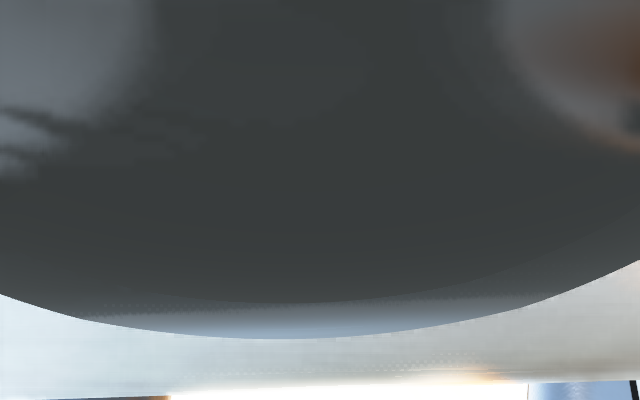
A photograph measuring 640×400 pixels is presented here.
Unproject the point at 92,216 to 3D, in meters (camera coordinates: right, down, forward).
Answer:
(-0.029, 0.002, 0.061)

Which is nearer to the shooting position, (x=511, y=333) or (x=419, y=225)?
(x=511, y=333)

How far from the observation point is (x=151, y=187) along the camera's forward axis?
6.4 centimetres

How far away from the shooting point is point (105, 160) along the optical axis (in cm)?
6.5

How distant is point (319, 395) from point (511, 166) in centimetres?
423.2

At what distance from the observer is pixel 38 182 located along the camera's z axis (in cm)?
6.4

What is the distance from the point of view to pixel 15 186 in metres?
0.063

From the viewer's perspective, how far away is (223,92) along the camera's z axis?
68 mm

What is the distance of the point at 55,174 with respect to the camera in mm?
64

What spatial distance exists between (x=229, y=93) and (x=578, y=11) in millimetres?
52

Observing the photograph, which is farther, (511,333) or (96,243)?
(96,243)

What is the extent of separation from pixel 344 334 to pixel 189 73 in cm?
5.5

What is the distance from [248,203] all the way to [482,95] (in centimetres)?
3.7

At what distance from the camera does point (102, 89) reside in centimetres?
6.7

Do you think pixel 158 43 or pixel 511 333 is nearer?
pixel 511 333

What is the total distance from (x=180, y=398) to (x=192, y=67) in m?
4.358

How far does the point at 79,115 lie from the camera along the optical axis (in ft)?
0.219

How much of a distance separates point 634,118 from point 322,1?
0.160 ft

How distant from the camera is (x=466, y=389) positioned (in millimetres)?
268

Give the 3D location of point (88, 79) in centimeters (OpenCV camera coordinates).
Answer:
(-3.3, -1.7, 6.7)

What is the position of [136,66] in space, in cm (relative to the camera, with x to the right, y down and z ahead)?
(-2.6, -1.9, 6.7)
